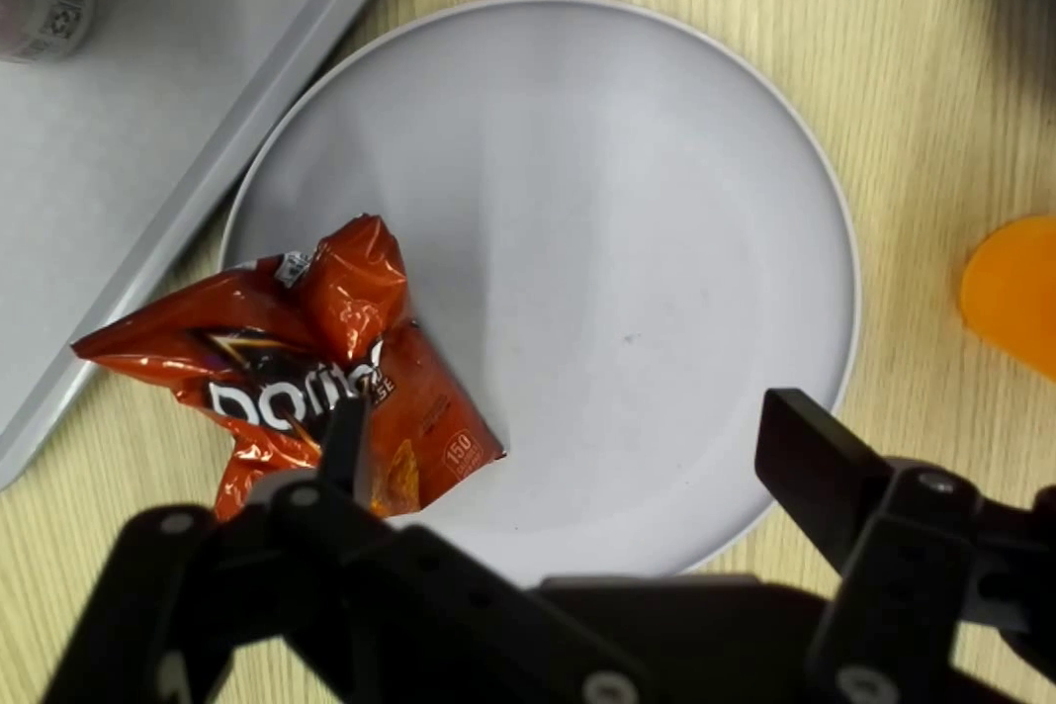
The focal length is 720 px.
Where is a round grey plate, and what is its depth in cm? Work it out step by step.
Position in the image: (631, 239)
Opposite edges: (394, 30), (751, 528)
Apparent size = sqrt((751 - 394)**2 + (528 - 30)**2) = 613 px
Real size ~ 26.2 cm
Distance = focal length * real size / apparent size = 720 * 26.2 / 613 = 30.8 cm
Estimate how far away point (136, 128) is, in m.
0.295
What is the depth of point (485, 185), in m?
0.296
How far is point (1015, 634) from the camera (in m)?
0.112
